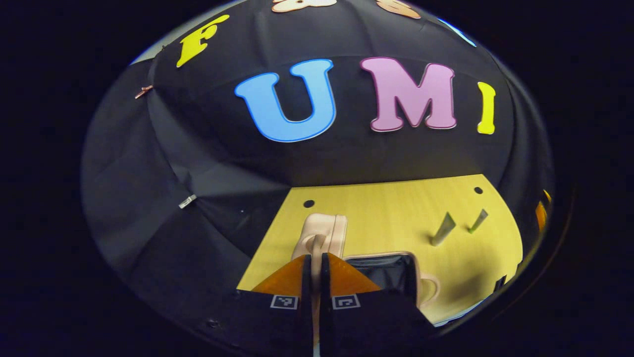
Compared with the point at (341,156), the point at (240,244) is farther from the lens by 4.3 inches.
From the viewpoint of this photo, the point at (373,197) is 25.7 inches away.
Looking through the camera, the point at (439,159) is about 21.2 inches away.
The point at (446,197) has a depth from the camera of 20.7 inches.
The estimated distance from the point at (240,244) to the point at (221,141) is 23.3 inches.
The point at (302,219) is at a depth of 25.1 inches.
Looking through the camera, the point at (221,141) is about 23.1 inches away.
